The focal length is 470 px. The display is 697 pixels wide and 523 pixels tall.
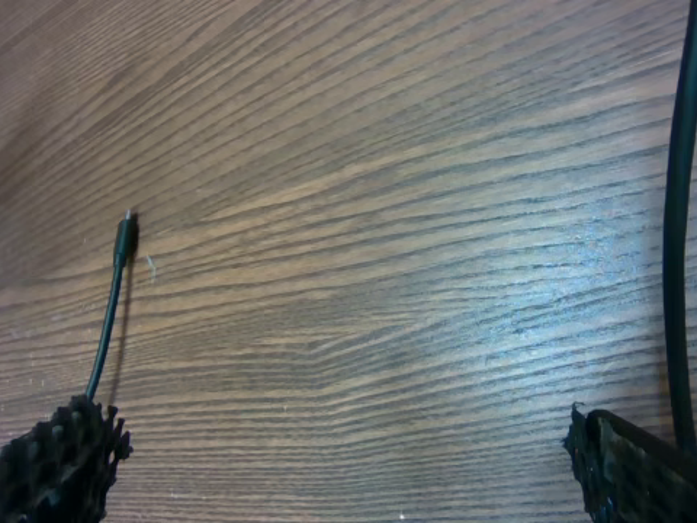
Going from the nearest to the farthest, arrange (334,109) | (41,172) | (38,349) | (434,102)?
(434,102) → (334,109) → (38,349) → (41,172)

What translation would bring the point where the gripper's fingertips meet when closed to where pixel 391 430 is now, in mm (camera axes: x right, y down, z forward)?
(16, 30, 85)

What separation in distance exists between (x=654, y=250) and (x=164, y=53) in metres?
0.278

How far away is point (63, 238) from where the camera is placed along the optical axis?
0.298 meters

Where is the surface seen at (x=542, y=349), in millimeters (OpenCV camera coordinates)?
(67, 30, 160)

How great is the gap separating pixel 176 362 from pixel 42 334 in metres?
0.116

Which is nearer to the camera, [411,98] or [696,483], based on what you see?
[696,483]

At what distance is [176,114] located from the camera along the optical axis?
0.269m

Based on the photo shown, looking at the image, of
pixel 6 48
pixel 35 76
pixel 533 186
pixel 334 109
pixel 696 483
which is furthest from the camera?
pixel 6 48

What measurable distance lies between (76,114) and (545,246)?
0.310m

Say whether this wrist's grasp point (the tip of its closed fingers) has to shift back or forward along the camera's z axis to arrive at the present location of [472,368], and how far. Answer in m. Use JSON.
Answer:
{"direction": "forward", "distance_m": 0.075}

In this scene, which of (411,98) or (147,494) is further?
(147,494)

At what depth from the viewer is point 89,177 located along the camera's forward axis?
0.297 meters

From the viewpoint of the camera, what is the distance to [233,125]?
0.810 feet

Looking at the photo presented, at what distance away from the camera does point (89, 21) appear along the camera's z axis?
330mm

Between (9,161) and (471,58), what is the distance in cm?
33.8

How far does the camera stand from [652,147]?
155 millimetres

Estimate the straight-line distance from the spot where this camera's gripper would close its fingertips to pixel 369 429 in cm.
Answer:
9.5

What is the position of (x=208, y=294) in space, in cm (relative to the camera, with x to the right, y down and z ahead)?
(-6.9, 1.6, 23.4)

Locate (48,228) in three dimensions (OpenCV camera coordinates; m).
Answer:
(-0.196, -0.021, 0.307)

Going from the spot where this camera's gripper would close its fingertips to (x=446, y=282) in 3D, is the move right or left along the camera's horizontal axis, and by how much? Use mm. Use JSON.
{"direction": "right", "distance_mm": 37}

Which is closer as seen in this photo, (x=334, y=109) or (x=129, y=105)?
(x=334, y=109)

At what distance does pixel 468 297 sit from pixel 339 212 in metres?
0.068

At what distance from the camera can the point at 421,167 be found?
19.3 cm

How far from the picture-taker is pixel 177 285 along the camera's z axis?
0.802ft

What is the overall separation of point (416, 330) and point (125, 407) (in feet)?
0.539

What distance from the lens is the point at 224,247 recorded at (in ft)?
0.770
